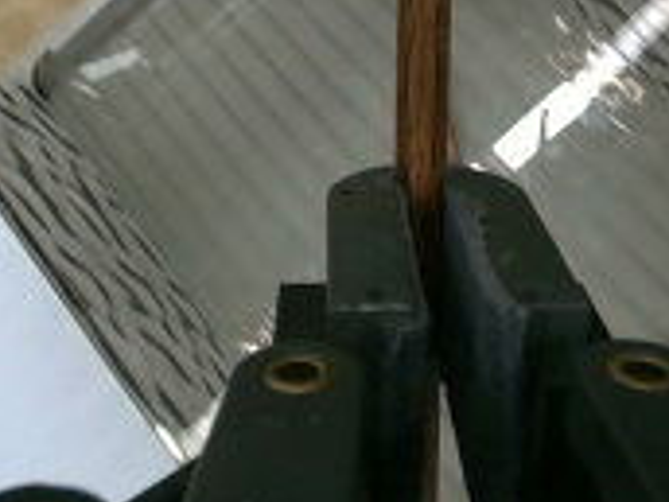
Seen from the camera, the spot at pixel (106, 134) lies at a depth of 29.4 cm.
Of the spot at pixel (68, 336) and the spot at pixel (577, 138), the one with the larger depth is the spot at pixel (68, 336).
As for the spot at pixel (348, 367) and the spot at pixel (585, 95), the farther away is the spot at pixel (585, 95).
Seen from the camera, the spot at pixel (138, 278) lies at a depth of 25.2 cm.
